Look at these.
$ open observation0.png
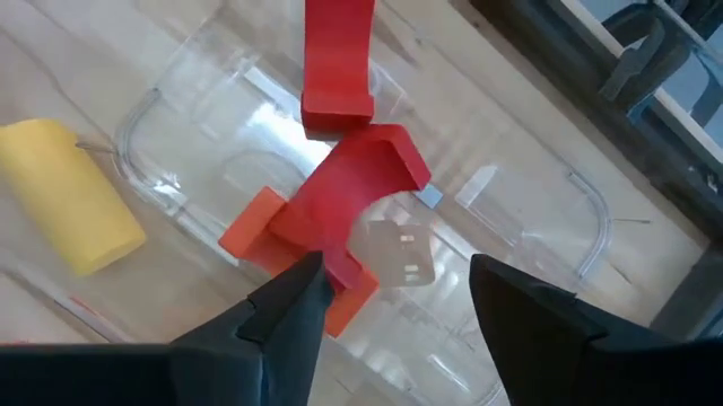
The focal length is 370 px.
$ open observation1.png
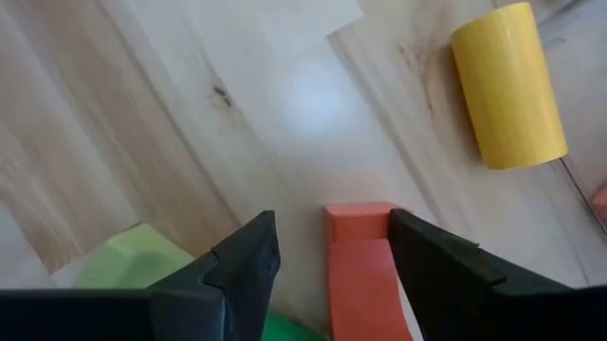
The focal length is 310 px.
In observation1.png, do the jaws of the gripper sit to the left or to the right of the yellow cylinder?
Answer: left
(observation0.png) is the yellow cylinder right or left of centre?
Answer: left
